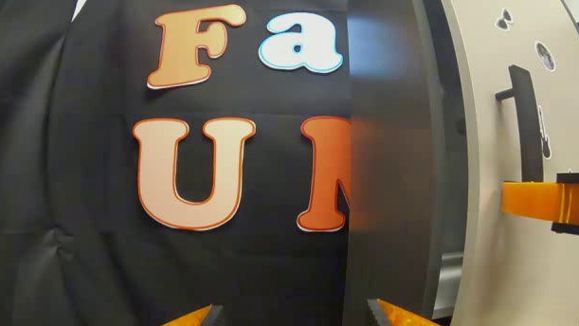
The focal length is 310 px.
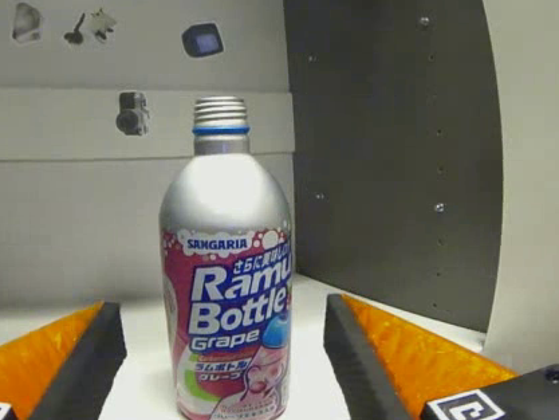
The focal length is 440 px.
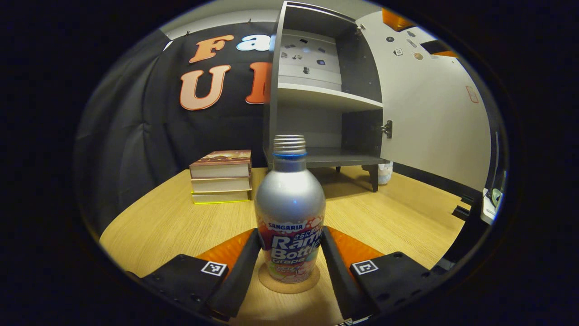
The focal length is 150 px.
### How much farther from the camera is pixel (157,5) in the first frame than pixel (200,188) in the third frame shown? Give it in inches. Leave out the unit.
17.0

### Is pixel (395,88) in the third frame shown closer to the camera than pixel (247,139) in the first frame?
Yes

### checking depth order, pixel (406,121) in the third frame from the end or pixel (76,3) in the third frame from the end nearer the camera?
pixel (406,121) in the third frame from the end

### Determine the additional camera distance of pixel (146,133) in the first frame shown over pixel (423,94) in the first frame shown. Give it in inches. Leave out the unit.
16.6

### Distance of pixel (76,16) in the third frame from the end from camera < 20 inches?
No

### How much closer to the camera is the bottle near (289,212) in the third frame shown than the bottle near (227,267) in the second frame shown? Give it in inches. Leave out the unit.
3.7

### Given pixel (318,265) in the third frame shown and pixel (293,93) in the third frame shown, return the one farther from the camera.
pixel (293,93) in the third frame shown

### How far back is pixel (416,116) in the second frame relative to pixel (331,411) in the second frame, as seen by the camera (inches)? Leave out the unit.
3.8

